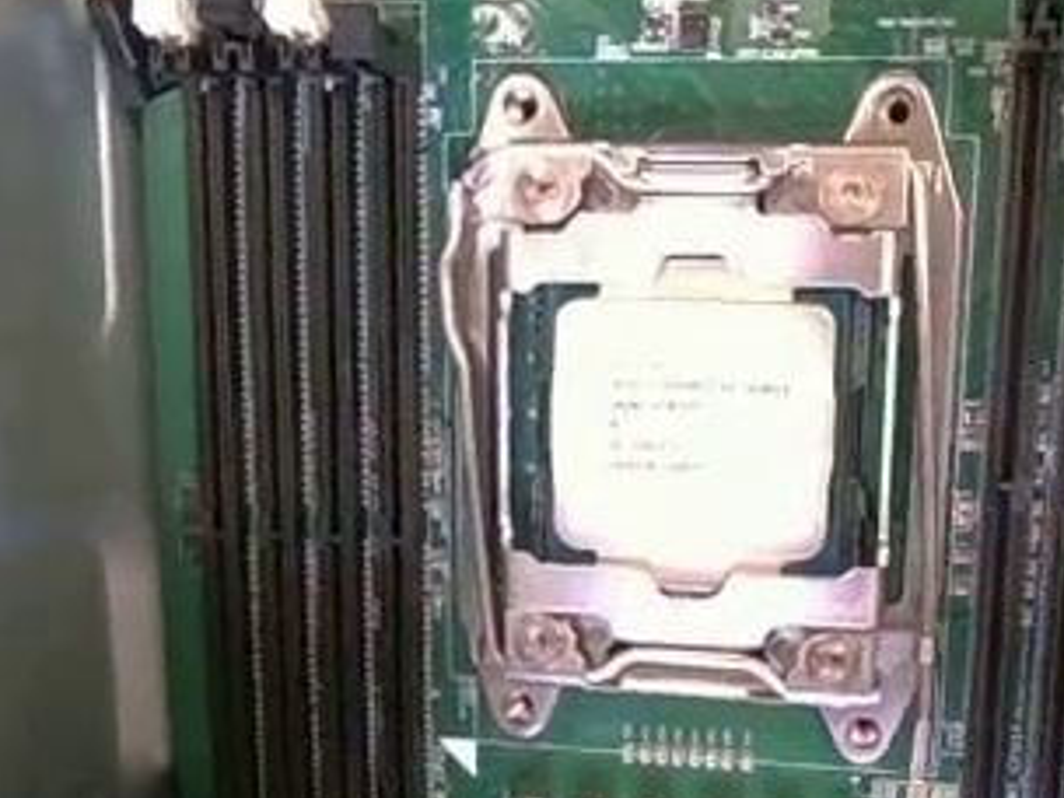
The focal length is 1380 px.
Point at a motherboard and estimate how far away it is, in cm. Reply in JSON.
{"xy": [971, 365], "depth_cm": 20.3}
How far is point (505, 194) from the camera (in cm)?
20.7
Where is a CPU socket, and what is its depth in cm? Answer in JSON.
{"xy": [701, 334], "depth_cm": 20.4}
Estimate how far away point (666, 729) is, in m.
0.23
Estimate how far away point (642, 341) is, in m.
0.20
